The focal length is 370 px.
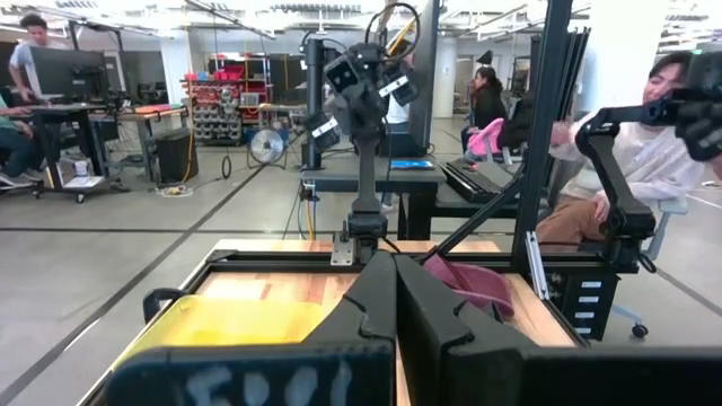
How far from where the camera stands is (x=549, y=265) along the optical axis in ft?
2.574

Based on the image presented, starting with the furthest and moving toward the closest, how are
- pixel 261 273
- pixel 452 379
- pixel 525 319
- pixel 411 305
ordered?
pixel 261 273 > pixel 525 319 > pixel 411 305 > pixel 452 379

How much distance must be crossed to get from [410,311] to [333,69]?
54.0 cm

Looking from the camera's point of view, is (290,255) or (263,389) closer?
(263,389)

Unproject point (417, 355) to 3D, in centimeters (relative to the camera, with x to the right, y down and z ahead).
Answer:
(1.1, 3.1, 7.7)

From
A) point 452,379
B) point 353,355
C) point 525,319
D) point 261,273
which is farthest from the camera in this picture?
point 261,273

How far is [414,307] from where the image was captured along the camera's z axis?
0.079m

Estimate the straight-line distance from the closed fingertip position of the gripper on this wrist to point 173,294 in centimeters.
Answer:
77.2

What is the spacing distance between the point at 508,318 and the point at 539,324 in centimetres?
5.3

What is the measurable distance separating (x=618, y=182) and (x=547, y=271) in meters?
0.232

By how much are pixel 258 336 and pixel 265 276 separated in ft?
0.756

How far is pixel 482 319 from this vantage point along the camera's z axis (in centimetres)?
6.8

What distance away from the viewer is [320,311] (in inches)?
28.79

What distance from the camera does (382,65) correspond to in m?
0.592

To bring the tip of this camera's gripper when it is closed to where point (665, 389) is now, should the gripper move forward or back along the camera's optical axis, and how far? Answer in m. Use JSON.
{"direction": "back", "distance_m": 0.072}

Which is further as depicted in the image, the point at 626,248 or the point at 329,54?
the point at 329,54

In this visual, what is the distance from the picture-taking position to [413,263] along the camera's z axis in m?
0.098

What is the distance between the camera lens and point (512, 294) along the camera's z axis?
720mm

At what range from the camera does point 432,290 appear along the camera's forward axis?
0.080m

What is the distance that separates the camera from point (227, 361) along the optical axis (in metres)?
0.036

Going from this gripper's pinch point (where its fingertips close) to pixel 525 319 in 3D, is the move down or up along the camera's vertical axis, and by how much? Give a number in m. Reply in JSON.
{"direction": "down", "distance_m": 0.181}

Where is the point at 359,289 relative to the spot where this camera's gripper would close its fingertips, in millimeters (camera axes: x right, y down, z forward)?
(-11, -1, -30)

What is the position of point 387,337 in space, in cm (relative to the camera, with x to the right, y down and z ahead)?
(0.4, 2.2, 6.1)

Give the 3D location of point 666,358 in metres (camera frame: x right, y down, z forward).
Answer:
(0.030, 0.015, 0.036)

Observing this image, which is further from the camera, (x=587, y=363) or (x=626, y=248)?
(x=626, y=248)

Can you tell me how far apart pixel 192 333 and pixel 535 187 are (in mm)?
712

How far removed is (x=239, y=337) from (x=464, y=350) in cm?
68.9
